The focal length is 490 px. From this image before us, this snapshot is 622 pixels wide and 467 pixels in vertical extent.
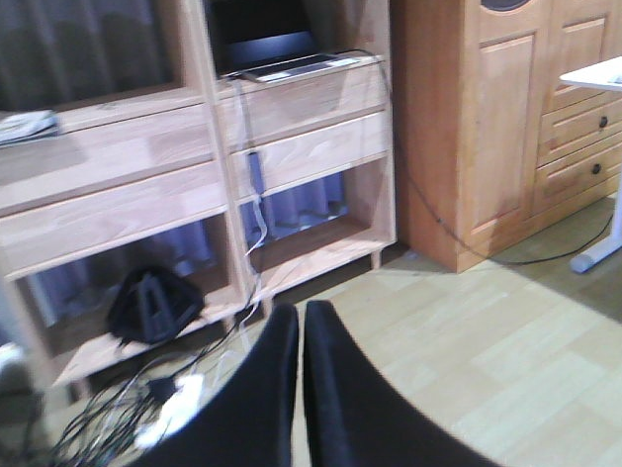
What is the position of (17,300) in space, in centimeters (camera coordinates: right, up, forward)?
(-72.5, -16.4, 120.9)

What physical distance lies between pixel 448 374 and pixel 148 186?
947 mm

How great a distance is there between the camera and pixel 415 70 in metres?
1.581

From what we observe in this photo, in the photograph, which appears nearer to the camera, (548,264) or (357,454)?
(357,454)

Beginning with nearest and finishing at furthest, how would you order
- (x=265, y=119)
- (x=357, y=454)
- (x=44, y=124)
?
(x=357, y=454) → (x=44, y=124) → (x=265, y=119)

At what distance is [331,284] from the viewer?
5.911 ft

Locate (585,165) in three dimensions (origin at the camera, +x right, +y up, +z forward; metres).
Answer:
(1.097, 0.272, 1.983)

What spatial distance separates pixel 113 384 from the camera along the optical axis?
1467 millimetres

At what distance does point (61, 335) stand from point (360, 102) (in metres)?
1.164

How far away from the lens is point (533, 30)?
1536 millimetres

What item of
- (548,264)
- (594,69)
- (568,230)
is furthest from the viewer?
(568,230)

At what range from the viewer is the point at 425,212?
5.890 ft

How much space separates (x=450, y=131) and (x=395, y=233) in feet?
1.432

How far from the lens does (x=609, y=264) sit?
172.2 cm

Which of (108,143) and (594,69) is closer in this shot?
(108,143)

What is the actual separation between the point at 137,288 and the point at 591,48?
5.679 feet

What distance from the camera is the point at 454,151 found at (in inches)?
61.85

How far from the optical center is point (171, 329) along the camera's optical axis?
142.7 cm

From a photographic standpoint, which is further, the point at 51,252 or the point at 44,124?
the point at 51,252

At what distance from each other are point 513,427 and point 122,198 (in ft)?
3.626

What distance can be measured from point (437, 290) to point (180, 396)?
900mm

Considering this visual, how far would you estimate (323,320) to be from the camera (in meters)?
0.105

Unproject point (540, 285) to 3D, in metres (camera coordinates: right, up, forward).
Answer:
(0.762, -0.172, 1.664)
